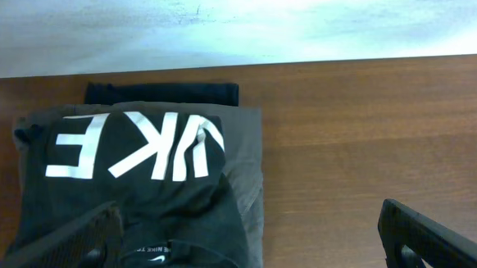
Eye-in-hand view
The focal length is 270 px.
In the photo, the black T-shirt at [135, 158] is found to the left of the gripper.
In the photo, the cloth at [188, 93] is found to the left of the gripper.
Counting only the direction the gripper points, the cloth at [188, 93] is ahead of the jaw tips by 33.3 centimeters.
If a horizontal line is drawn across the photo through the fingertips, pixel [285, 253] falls below it.
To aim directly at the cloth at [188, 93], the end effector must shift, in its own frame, down.
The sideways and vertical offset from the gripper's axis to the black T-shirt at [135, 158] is 12.4 centimeters left and 8.8 centimeters down.
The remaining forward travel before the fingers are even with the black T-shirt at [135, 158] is 16.5 centimeters.
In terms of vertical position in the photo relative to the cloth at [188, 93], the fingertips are further down.
